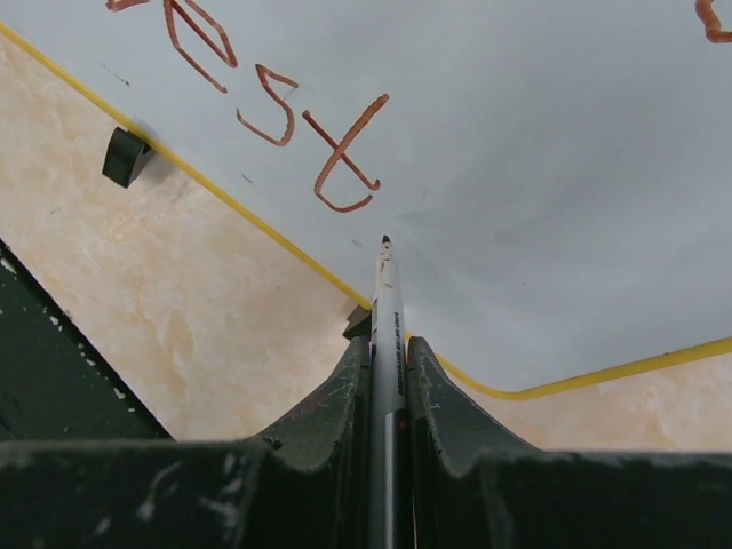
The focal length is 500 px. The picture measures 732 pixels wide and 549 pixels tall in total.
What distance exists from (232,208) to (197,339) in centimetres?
7.8

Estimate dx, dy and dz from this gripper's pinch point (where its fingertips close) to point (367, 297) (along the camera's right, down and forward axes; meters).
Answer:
(-0.007, -0.009, 0.113)

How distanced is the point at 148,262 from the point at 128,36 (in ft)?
0.406

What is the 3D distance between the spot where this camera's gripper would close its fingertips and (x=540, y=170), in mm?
70

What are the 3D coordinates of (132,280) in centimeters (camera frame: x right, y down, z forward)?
(-12.9, 0.4, 28.4)

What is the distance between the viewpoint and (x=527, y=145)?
0.476ft

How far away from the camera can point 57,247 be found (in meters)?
0.279

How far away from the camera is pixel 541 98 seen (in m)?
0.132

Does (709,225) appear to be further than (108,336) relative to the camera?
No

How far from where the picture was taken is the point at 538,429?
31.0cm

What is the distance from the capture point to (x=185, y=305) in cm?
28.8

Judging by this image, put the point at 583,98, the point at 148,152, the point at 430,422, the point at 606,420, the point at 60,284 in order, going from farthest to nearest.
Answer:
the point at 606,420 > the point at 60,284 > the point at 148,152 > the point at 583,98 > the point at 430,422

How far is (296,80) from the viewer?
0.171m

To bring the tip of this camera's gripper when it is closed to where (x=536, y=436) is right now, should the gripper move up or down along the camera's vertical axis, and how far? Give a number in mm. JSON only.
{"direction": "down", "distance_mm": 83}

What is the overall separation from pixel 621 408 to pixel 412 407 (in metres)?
0.273

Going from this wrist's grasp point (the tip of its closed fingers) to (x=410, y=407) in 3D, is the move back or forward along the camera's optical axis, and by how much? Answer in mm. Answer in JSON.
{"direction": "back", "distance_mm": 53}

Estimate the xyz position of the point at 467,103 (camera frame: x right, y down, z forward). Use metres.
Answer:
(0.030, -0.051, 0.145)

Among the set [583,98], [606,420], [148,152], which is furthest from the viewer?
[606,420]

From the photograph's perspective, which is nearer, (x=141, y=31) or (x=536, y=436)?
(x=141, y=31)

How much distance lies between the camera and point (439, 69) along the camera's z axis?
141 mm

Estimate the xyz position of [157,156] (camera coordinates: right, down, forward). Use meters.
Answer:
(-0.109, -0.062, 0.269)

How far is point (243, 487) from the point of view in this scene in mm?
33

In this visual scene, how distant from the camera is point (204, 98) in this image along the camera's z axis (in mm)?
203

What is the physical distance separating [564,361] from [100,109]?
0.262 m

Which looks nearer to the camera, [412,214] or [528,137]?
[528,137]

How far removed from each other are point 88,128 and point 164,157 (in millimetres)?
39
